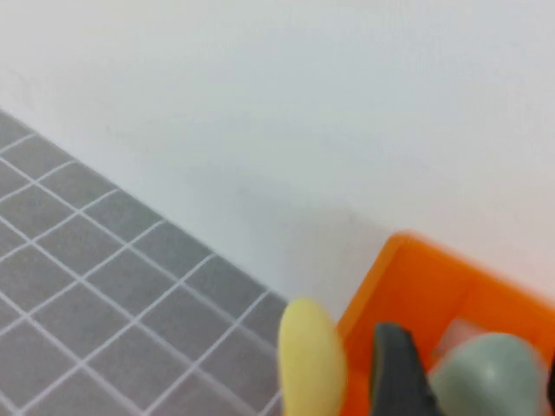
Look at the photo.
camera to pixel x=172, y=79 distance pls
Approximately 11.6 in.
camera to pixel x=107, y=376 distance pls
Approximately 12.0 in.
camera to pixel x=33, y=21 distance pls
Approximately 13.3 in.
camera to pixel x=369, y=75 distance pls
Approximately 9.0 in.
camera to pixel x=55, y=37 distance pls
Approximately 13.1 in.
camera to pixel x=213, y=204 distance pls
Approximately 13.4 in.
